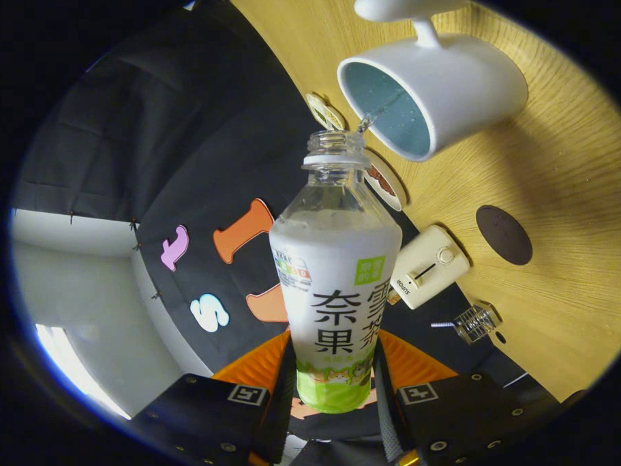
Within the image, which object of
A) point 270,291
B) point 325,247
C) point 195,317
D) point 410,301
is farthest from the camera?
point 195,317

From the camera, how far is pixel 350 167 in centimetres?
8.8

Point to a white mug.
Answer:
(438, 89)

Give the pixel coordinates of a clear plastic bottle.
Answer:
[335, 259]

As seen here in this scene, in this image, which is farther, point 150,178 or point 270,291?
point 150,178

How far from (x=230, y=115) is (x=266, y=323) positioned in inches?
44.40

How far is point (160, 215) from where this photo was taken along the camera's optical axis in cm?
109.9

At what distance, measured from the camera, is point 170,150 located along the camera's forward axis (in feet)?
3.130

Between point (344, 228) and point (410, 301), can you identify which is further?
point (410, 301)

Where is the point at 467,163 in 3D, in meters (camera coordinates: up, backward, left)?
(0.080, -0.167, -0.148)

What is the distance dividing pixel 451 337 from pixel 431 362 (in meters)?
0.720

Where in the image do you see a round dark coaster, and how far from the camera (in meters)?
[504,235], 0.176 meters

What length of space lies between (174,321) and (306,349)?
144.1 cm

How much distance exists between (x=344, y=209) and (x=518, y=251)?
225 millimetres

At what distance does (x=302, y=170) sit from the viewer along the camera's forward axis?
799 millimetres

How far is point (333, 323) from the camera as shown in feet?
0.291

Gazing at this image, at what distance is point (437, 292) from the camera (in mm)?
345

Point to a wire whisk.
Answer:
(474,322)

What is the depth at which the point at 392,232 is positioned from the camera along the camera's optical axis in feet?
0.270

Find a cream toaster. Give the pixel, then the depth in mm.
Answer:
(429, 265), 342 mm

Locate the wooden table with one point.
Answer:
[574, 190]

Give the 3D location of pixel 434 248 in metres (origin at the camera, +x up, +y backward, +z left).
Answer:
(-0.030, -0.349, -0.217)

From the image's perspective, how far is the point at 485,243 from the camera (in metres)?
0.234
